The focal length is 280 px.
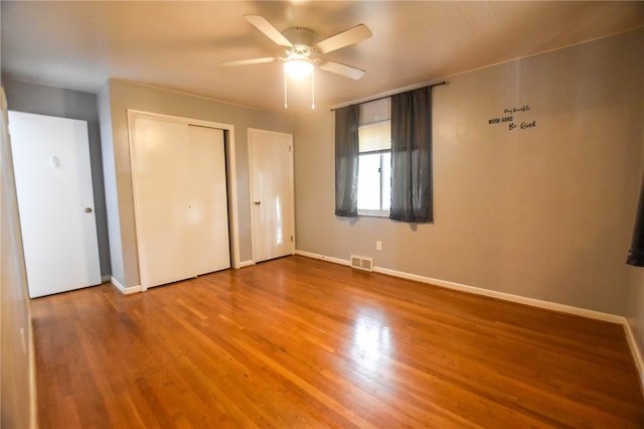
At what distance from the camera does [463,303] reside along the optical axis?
2906 mm

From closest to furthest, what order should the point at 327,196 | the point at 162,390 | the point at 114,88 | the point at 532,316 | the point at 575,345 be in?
1. the point at 162,390
2. the point at 575,345
3. the point at 532,316
4. the point at 114,88
5. the point at 327,196

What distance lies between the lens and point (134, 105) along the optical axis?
322 centimetres

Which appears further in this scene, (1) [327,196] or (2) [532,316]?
(1) [327,196]

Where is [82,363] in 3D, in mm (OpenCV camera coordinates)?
(-1721, 1064, 2020)

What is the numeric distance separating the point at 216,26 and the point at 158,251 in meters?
2.63

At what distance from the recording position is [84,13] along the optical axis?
194 cm

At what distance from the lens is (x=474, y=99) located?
118 inches

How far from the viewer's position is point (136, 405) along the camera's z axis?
1.62 metres

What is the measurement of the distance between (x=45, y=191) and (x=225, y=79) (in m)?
2.42

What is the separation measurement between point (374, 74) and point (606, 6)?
1.77m

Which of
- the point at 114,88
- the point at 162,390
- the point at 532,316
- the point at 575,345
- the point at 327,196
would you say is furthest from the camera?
the point at 327,196

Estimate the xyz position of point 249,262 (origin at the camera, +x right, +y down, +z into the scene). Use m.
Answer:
(-1.14, 0.75, 4.41)

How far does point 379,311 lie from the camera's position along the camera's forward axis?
2.77 meters

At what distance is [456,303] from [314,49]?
8.93 ft

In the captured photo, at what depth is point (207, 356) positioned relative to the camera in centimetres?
207

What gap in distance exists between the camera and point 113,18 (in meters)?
2.00

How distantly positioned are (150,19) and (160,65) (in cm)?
84

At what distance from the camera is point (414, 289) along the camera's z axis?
10.9 ft

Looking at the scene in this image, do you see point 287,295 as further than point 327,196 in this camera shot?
No

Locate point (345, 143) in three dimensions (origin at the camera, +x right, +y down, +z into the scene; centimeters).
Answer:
(34, -103, 408)

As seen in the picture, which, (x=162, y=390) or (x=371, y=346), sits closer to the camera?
(x=162, y=390)

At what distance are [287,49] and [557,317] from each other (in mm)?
3315
